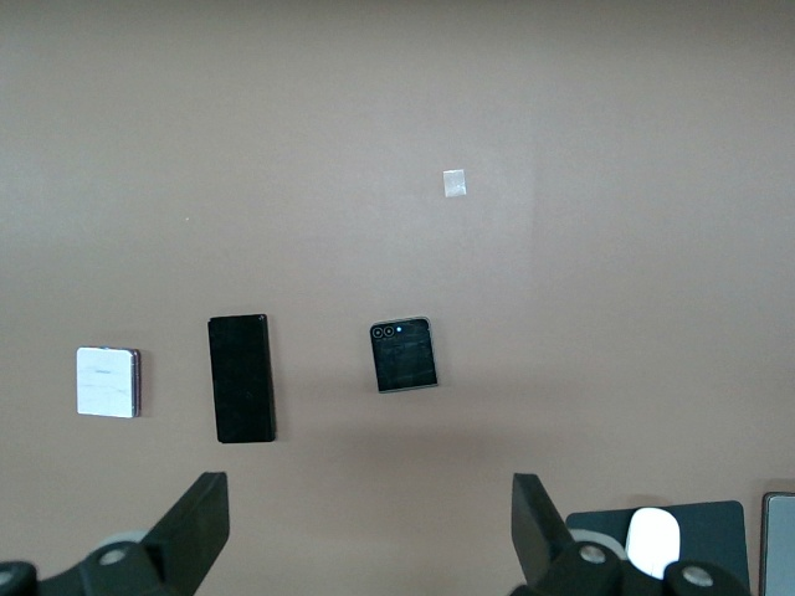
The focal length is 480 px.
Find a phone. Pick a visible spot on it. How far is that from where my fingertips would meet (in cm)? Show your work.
Where the fingertips would meet: pixel (371, 485), depth ≈ 16.4 cm
Phone: pixel (239, 338), depth ≈ 58.4 cm
Forward = object depth - fingertip depth = 58.4 - 16.4 = 42.0 cm
Right of the fingertips ≈ -18.7 cm
Down from the fingertips ≈ -2.0 cm
Total distance = √(forward² + right² + down²) = √(42.0² + (-18.7)² + (-2.0)²) = 46.0 cm
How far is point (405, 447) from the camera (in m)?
0.59
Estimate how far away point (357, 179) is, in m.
0.56
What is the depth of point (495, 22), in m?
0.53
